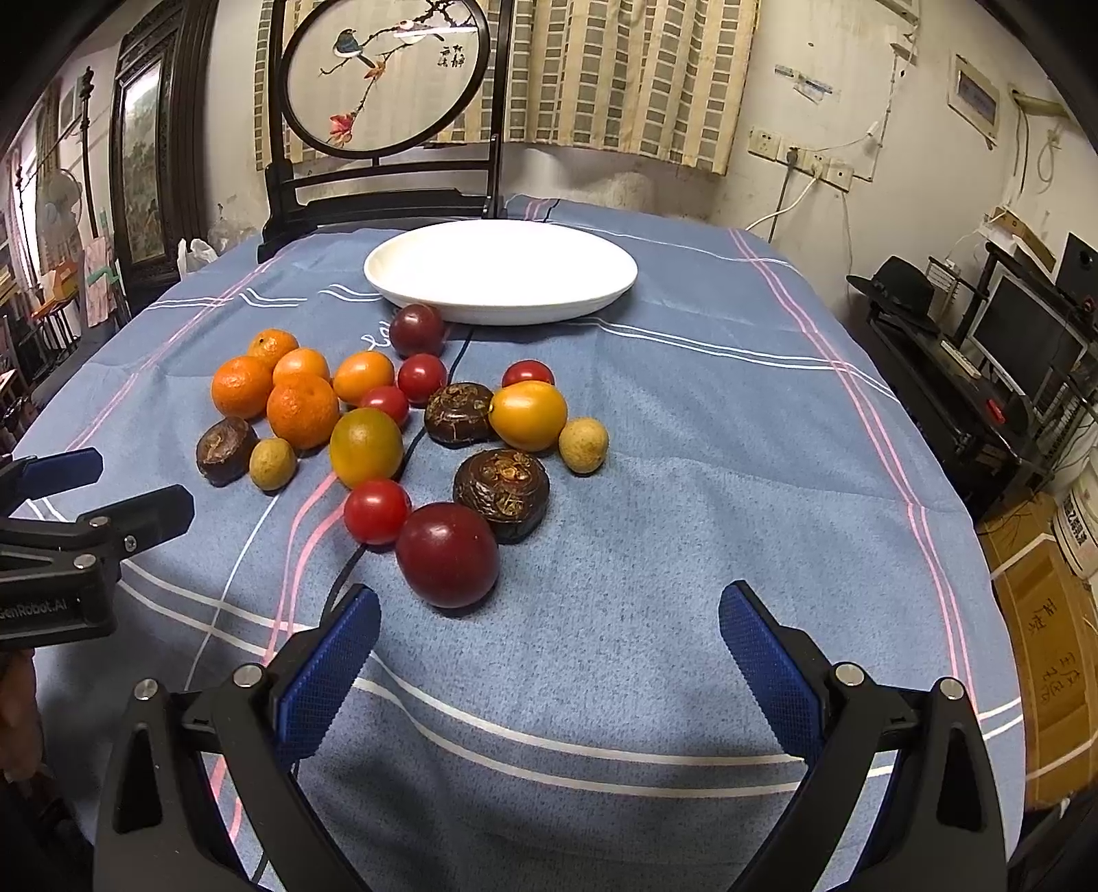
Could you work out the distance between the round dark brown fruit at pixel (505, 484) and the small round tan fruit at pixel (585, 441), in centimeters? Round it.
approximately 5 cm

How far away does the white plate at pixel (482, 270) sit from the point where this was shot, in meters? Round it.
approximately 0.39 m

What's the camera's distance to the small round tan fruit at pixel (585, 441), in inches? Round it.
approximately 8 in

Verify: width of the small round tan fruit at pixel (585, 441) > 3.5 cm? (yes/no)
no

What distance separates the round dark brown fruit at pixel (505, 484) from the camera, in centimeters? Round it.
approximately 18 cm

